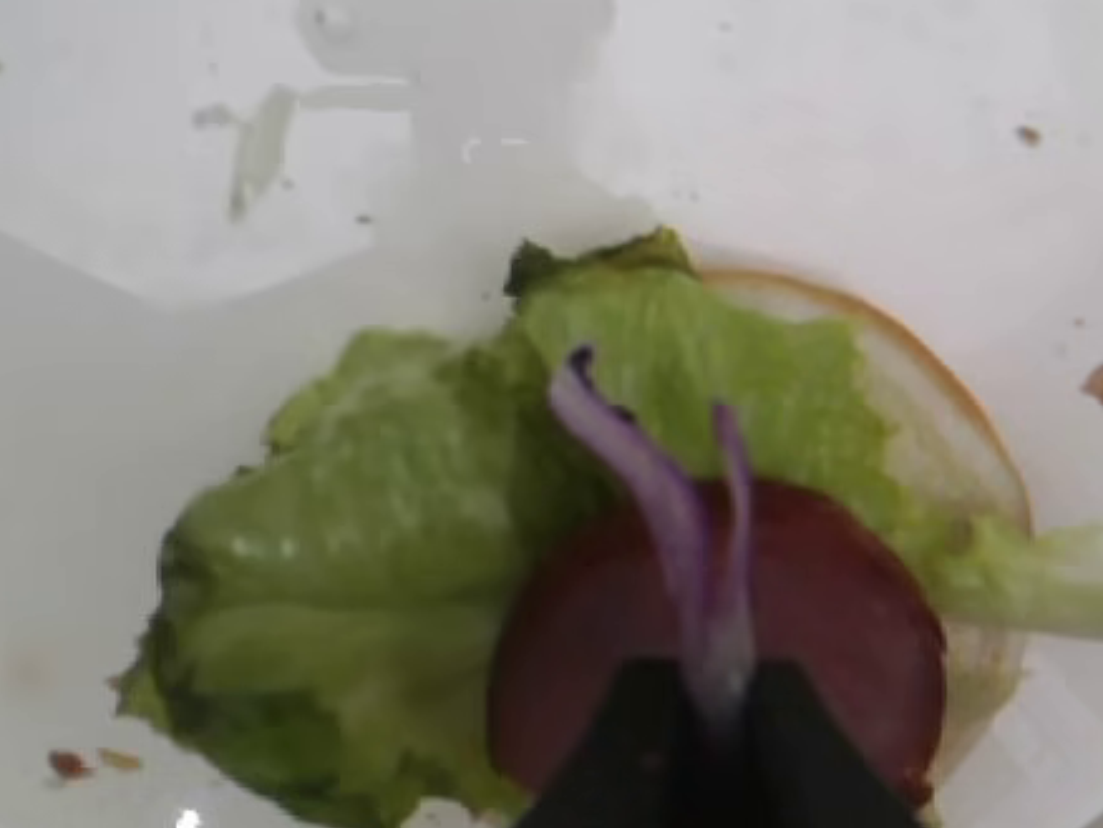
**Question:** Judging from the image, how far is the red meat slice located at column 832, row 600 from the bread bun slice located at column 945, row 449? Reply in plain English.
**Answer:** Straight-line distance, the red meat slice located at column 832, row 600 to the bread bun slice located at column 945, row 449: 2.9 cm.

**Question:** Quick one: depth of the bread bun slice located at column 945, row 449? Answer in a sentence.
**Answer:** The bread bun slice located at column 945, row 449 sits 16.4 cm from the camera.

